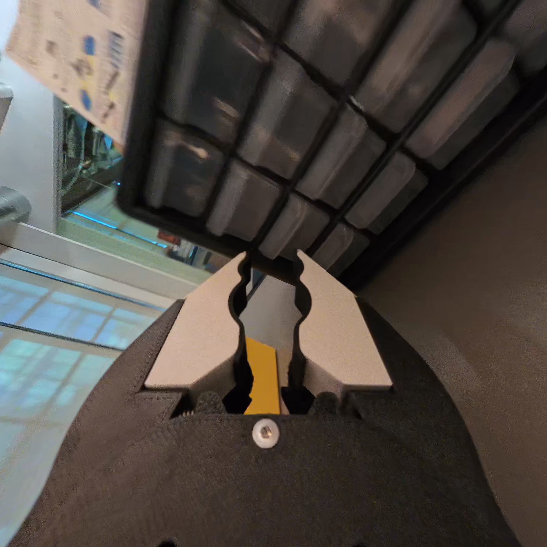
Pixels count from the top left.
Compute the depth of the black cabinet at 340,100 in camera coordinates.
5.3 inches.
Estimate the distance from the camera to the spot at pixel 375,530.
1.5 inches.
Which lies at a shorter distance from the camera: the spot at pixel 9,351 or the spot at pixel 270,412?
The spot at pixel 270,412.
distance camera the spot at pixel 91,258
116.4 inches.
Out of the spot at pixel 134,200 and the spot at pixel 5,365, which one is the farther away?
The spot at pixel 5,365.
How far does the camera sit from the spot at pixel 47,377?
86.7 inches.
